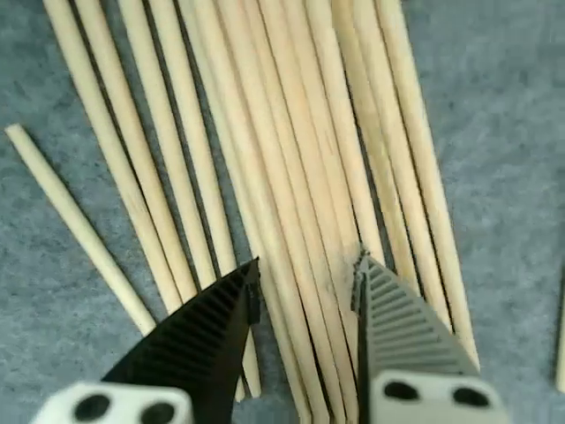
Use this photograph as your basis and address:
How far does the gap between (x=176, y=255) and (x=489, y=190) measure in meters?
0.098

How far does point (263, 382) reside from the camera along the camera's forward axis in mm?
155

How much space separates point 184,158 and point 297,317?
6.6cm

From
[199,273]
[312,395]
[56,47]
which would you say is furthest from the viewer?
[312,395]

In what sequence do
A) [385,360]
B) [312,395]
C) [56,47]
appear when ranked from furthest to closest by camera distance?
1. [312,395]
2. [56,47]
3. [385,360]

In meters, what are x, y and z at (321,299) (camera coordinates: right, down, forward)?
(0.014, 0.030, 0.135)

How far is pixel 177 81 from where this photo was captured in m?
0.106

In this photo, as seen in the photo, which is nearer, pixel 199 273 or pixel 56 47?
pixel 56 47

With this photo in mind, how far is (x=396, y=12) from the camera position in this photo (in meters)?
0.099

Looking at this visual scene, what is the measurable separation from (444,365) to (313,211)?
5.7cm

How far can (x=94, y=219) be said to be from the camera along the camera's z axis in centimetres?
12.5

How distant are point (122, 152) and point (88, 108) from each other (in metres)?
0.014

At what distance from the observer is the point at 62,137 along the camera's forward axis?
0.375ft

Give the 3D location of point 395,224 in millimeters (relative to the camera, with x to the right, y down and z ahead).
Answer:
(35, 4, 122)

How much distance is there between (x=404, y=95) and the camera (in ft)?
0.352

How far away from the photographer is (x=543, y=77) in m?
0.105

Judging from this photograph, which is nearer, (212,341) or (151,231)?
(212,341)

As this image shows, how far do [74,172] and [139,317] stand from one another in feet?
0.172

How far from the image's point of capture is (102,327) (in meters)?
0.142

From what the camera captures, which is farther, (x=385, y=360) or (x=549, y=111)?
(x=549, y=111)

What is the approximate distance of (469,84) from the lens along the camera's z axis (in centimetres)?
10.6

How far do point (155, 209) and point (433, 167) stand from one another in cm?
8.3

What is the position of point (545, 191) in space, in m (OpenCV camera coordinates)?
(0.078, -0.006, 0.119)
